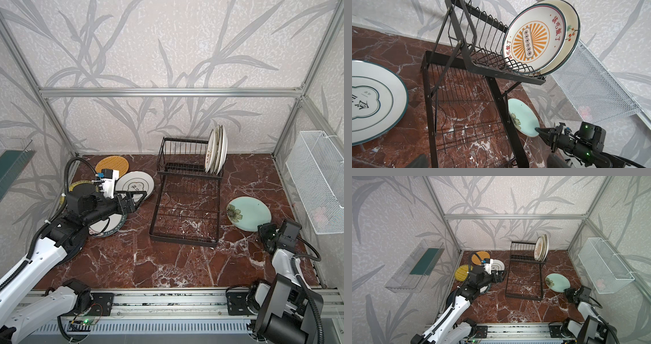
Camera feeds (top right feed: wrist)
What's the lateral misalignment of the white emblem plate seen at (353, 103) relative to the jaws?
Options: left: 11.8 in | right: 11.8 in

left: 11.8 in

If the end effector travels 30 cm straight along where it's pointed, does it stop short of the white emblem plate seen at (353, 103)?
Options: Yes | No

No

